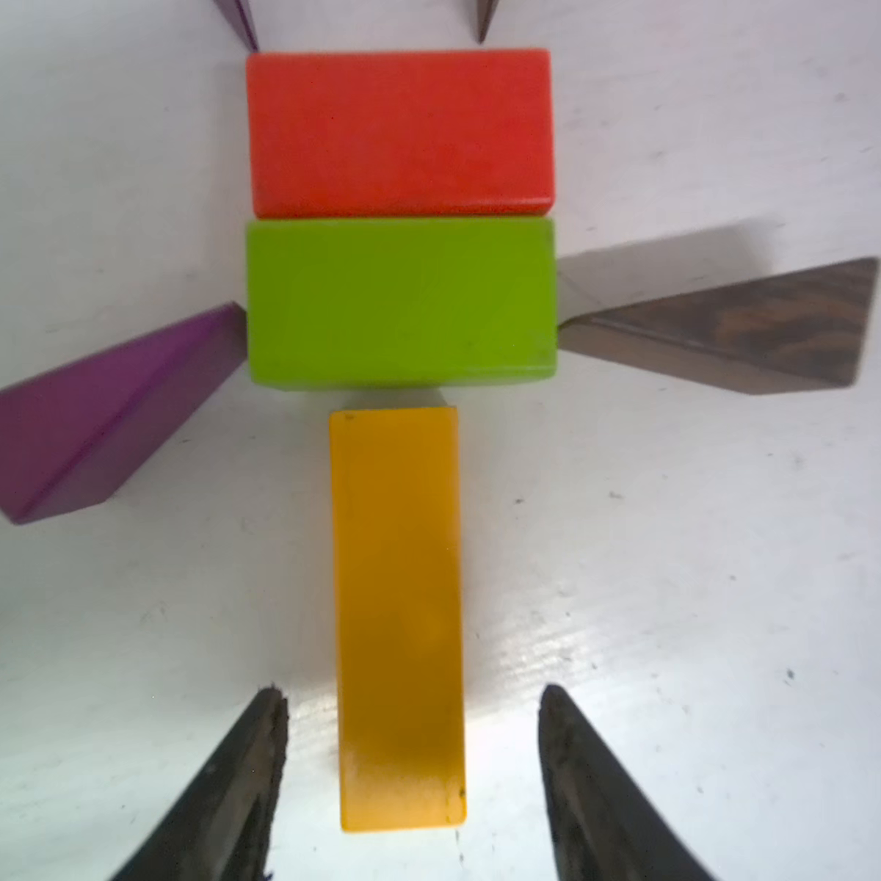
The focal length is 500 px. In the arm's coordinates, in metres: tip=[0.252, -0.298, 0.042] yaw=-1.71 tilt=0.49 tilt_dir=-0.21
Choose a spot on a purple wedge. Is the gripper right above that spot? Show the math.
Purple wedge: at (91, 424)
Where the gripper would land: (412, 683)
Gap right in the picture: about -0.062 m
Gap up in the picture: about 0.053 m
Picture right, in the arm's axes = (cos(yaw), sin(yaw)) = (cos(-1.71), sin(-1.71)) = (-0.139, -0.990)
Picture up, in the arm's axes = (-sin(yaw), cos(yaw)) = (0.990, -0.139)
Move = gap right * picture right + gap up * picture up = -0.062 * (-0.139, -0.990) + 0.053 * (0.990, -0.139) = (0.061, 0.054) m
Goal = tip + move = (0.252, -0.298) + (0.061, 0.054) = (0.313, -0.244) m
Distance to move = sqrt(0.061^2 + 0.054^2) = 0.081 m
Lined up (within 0.02 m)? 0.081 >= 0.02, so no
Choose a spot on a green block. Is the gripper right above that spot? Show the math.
Green block: at (400, 302)
Where the gripper would land: (412, 683)
Gap right in the picture: about -0.002 m
Gap up in the picture: about 0.074 m
Picture right, in the arm's axes = (cos(yaw), sin(yaw)) = (cos(-1.71), sin(-1.71)) = (-0.139, -0.990)
Picture up, in the arm's axes = (-sin(yaw), cos(yaw)) = (0.990, -0.139)
Move = gap right * picture right + gap up * picture up = -0.002 * (-0.139, -0.990) + 0.074 * (0.990, -0.139) = (0.074, -0.008) m
Goal = tip + move = (0.252, -0.298) + (0.074, -0.008) = (0.326, -0.306) m
Distance to move = sqrt(0.074^2 + (-0.008)^2) = 0.074 m
Lined up (within 0.02 m)? 0.074 >= 0.02, so no
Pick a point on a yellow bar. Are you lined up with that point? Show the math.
Yellow bar: at (398, 581)
Where the gripper would land: (412, 683)
Gap right in the picture: about -0.003 m
Gap up in the picture: about 0.021 m
Picture right, in the arm's axes = (cos(yaw), sin(yaw)) = (cos(-1.71), sin(-1.71)) = (-0.139, -0.990)
Picture up, in the arm's axes = (-sin(yaw), cos(yaw)) = (0.990, -0.139)
Move = gap right * picture right + gap up * picture up = -0.003 * (-0.139, -0.990) + 0.021 * (0.990, -0.139) = (0.021, 0.000) m
Goal = tip + move = (0.252, -0.298) + (0.021, 0.000) = (0.273, -0.298) m
Distance to move = sqrt(0.021^2 + 0.000^2) = 0.021 m
Lined up (within 0.02 m)? 0.021 >= 0.02, so no
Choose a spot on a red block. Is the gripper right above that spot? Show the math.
Red block: at (400, 133)
Where the gripper would land: (412, 683)
Gap right in the picture: about -0.003 m
Gap up in the picture: about 0.106 m
Picture right, in the arm's axes = (cos(yaw), sin(yaw)) = (cos(-1.71), sin(-1.71)) = (-0.139, -0.990)
Picture up, in the arm's axes = (-sin(yaw), cos(yaw)) = (0.990, -0.139)
Move = gap right * picture right + gap up * picture up = -0.003 * (-0.139, -0.990) + 0.106 * (0.990, -0.139) = (0.105, -0.012) m
Goal = tip + move = (0.252, -0.298) + (0.105, -0.012) = (0.357, -0.310) m
Distance to move = sqrt(0.105^2 + (-0.012)^2) = 0.106 m
Lined up (within 0.02 m)? 0.106 >= 0.02, so no
